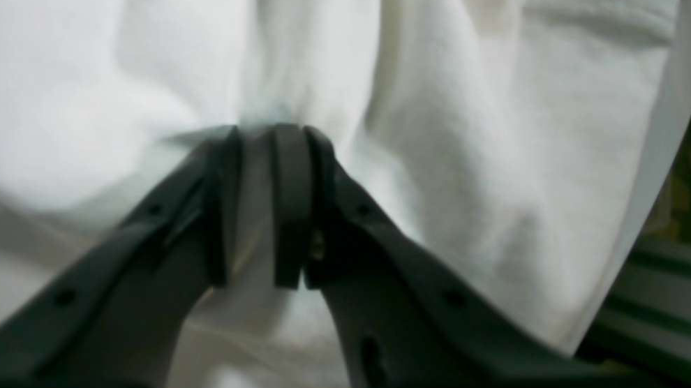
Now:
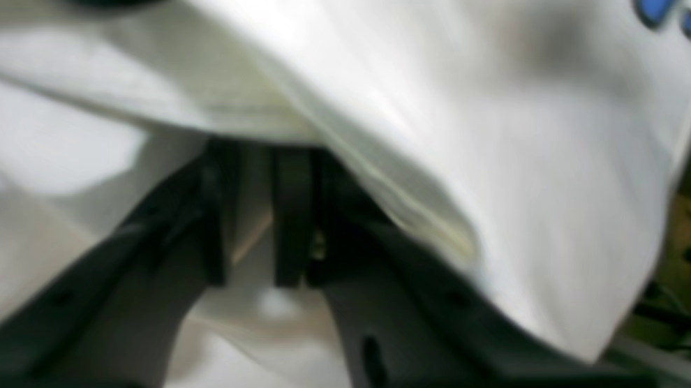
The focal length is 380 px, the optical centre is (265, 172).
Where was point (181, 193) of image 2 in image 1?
on the gripper
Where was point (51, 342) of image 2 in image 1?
on the gripper
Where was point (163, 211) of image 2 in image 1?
on the gripper
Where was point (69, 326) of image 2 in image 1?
on the gripper
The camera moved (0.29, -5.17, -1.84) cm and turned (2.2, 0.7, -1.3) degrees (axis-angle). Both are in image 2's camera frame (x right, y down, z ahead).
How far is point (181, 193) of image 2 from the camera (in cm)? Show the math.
In image 1: it moves with the camera, so can't triangulate
Depth ~ 8.9 cm
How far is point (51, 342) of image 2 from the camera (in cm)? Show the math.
In image 1: it moves with the camera, so can't triangulate
Depth ~ 5.1 cm
